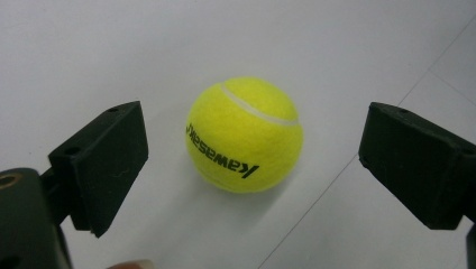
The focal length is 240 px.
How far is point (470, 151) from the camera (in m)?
0.061
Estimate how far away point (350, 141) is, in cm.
18.3
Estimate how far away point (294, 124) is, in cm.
12.4
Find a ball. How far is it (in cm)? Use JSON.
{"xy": [244, 135], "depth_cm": 11.1}
